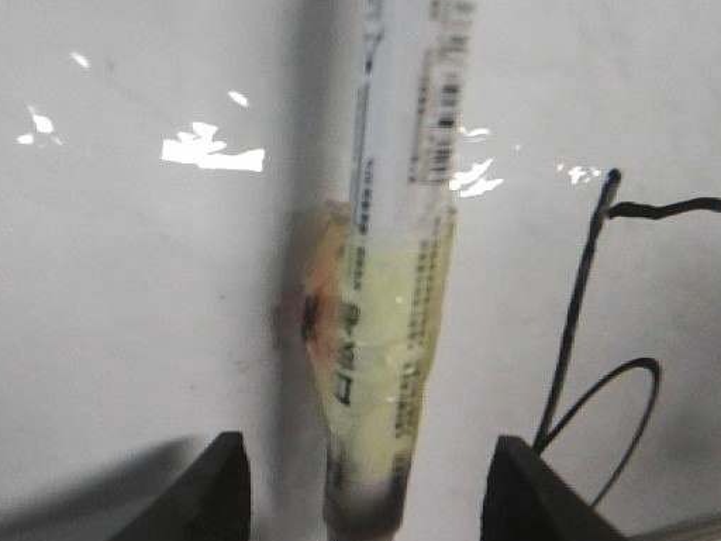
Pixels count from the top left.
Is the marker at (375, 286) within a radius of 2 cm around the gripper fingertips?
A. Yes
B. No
B

